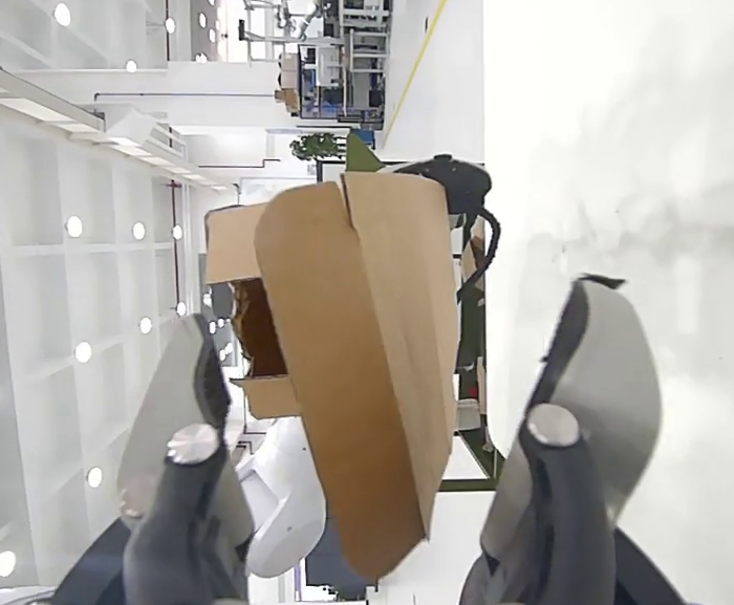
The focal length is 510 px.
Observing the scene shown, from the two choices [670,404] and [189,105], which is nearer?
[670,404]

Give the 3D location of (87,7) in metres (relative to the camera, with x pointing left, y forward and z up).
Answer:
(2.488, 4.444, 2.618)

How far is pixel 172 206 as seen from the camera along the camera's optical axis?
5.920 metres

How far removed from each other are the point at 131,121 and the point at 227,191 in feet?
4.807

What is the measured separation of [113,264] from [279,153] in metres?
2.006

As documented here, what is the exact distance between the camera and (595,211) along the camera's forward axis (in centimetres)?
36.6

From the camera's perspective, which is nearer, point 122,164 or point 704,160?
point 704,160

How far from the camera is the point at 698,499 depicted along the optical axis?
262mm

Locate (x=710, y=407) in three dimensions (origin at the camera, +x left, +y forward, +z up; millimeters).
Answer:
(-183, 253, -56)

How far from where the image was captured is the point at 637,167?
31.0cm

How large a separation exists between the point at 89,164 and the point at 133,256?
1006mm

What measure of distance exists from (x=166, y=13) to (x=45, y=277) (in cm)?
293.7

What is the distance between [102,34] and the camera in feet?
15.159

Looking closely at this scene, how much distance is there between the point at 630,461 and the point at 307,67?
440.1 cm

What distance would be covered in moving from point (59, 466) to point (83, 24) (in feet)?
12.682

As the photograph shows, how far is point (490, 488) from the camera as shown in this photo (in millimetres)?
993

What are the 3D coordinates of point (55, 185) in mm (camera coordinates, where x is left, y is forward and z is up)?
(2701, 4392, 1021)

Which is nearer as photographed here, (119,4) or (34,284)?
(34,284)

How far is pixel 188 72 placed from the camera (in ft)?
13.803

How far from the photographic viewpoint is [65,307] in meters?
4.485

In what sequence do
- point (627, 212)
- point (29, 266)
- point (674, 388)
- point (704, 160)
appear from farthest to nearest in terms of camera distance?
1. point (29, 266)
2. point (627, 212)
3. point (674, 388)
4. point (704, 160)

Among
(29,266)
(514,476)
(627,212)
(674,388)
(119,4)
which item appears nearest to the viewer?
(514,476)

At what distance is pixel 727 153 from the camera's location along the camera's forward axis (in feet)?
0.770
